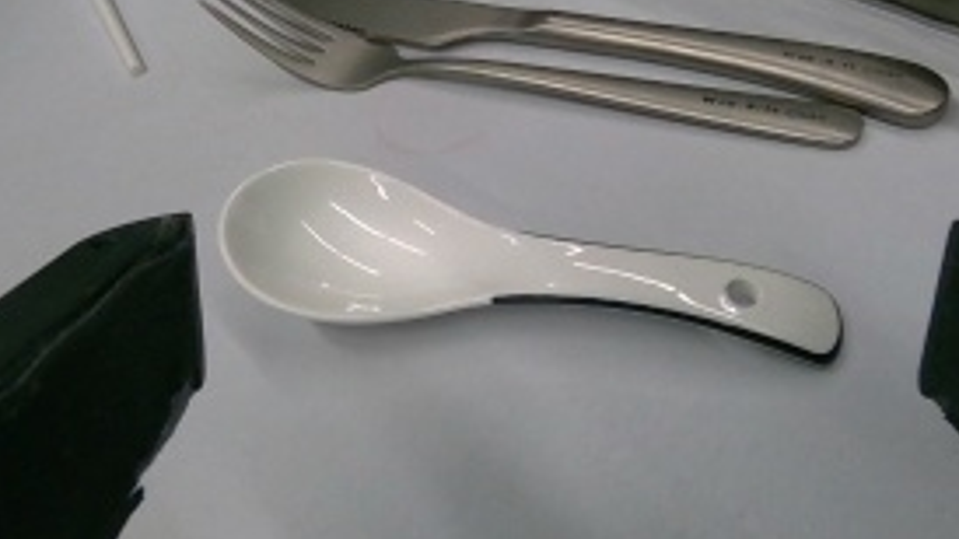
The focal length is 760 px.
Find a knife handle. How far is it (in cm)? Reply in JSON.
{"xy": [876, 85], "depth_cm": 18.5}
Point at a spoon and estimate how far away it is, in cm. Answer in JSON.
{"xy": [355, 253], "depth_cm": 17.9}
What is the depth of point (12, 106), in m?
0.270
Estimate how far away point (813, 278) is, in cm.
16.0
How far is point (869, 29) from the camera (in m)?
0.203
